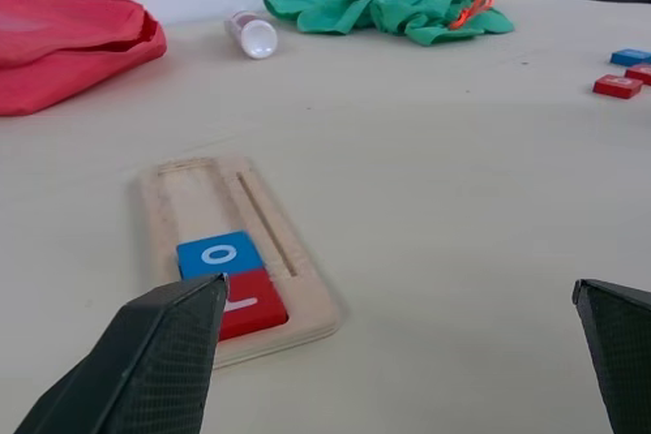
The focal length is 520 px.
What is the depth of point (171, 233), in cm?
23.7
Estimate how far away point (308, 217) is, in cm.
25.4
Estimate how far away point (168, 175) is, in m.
0.287
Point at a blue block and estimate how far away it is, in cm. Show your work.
Position in the image: (231, 254)
Edge pixels: (178, 265), (255, 248)
Span in pixels = √((255 − 178)² + (265 − 248)²) = 79 px
Real span ≈ 3.1 cm
Depth = focal length × real span ÷ span in pixels = 520 × 3.1 ÷ 79 = 20.4 cm
